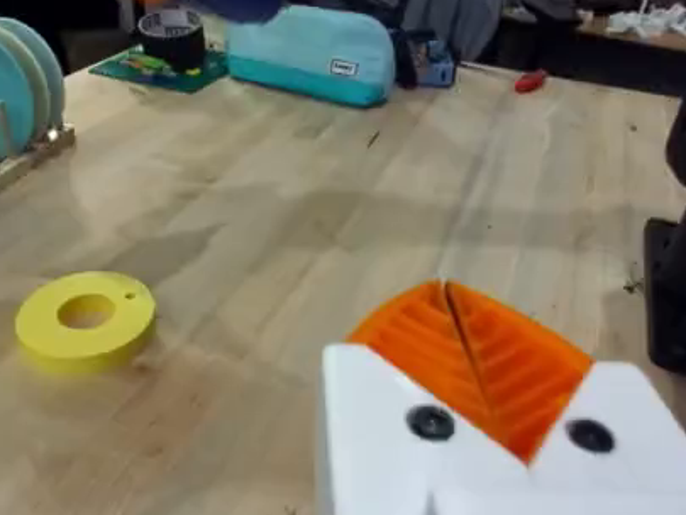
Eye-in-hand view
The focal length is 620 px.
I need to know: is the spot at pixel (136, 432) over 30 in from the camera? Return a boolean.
false

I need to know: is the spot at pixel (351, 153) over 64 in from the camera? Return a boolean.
false

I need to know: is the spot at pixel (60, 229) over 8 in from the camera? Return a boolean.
true

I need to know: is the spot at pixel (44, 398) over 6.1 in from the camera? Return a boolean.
true

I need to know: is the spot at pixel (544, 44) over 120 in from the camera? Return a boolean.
false

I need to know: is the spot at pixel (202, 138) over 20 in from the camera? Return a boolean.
true

